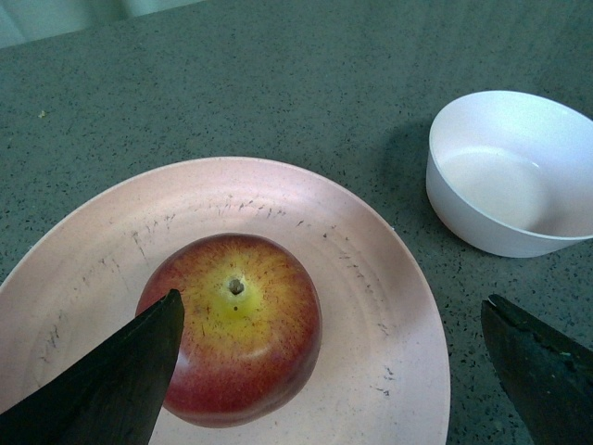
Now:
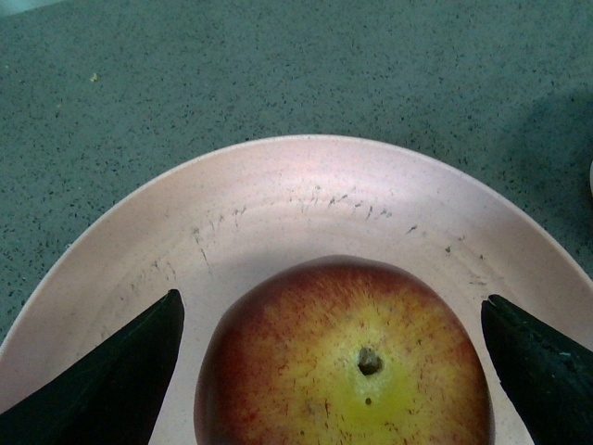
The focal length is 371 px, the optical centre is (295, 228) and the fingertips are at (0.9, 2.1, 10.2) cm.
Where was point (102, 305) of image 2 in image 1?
[59, 294]
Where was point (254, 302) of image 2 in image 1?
[169, 261]
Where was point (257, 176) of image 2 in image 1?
[182, 190]
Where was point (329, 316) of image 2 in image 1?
[211, 261]
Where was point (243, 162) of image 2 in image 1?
[171, 179]
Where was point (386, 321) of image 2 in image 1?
[246, 262]
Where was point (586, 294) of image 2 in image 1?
[402, 255]
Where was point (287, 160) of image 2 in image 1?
[205, 177]
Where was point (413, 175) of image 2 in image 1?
[297, 183]
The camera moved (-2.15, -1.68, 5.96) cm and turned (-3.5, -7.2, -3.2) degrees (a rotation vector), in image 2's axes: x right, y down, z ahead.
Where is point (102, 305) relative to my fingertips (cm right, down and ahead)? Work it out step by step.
In image 1: (59, 294)
Lens distortion: small
Corrected for the turn = (59, 294) rotated by (3.5, 7.2, 3.2) degrees = (119, 256)
Parallax in y = 256 - 305 = -49 px
Pixels from centre = 256 - 228 = 28 px
Depth = (focal length * move down - pixels from centre * move ahead) / parallax = (371 * (-1.68) - 28 * 5.96) / (-49) = (-623.28 - 166.88) / (-49) = -790.16 / (-49) = 16.1 cm
Right of the camera = (x - centre x) * depth / focal length = (102 - 295) * 16.1 / 371 = -8.4 cm
Down from the camera = (y - centre y) * depth / focal length = (305 - 228) * 16.1 / 371 = 3.3 cm
From the fingertips = (right, down, depth) - fingertips = (-8.4, 3.3, 16.1) - (0.9, 2.1, 10.2) = (-9.3, 1.2, 5.9) cm
Is that point where the fingertips would close? no
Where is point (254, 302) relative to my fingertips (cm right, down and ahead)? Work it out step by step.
In image 1: (169, 261)
Lens distortion: small
Corrected for the turn = (169, 261) rotated by (3.5, 7.2, 3.2) degrees = (218, 232)
Parallax in y = 232 - 302 = -70 px
Pixels from centre = 232 - 228 = 4 px
Depth = (focal length * move down - pixels from centre * move ahead) / parallax = (371 * (-1.68) - 4 * 5.96) / (-70) = (-623.28 - 23.84) / (-70) = -647.12 / (-70) = 9.2 cm
Right of the camera = (x - centre x) * depth / focal length = (254 - 295) * 9.2 / 371 = -1.0 cm
Down from the camera = (y - centre y) * depth / focal length = (302 - 228) * 9.2 / 371 = 1.8 cm
From the fingertips = (right, down, depth) - fingertips = (-1.0, 1.8, 9.2) - (0.9, 2.1, 10.2) = (-1.9, -0.3, -1.0) cm
Is that point where the fingertips would close? yes
